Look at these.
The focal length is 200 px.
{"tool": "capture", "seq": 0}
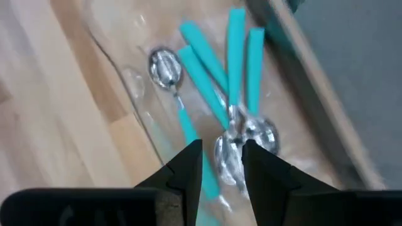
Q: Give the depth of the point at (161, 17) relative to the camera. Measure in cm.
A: It's 25.3 centimetres away.
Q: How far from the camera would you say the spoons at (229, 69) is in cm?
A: It's 22.8 centimetres away.
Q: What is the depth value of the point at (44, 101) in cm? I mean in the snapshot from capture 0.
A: About 25.0 centimetres.
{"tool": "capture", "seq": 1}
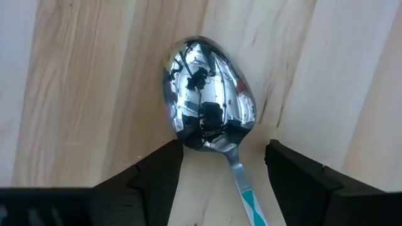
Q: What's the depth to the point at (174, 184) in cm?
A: Looks like 9.2 centimetres.
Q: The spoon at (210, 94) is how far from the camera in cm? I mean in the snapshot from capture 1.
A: It's 9.2 centimetres away.
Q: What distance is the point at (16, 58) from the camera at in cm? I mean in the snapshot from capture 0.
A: Its depth is about 25.4 centimetres.
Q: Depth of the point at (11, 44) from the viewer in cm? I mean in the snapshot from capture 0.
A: Somewhere near 25.5 centimetres.
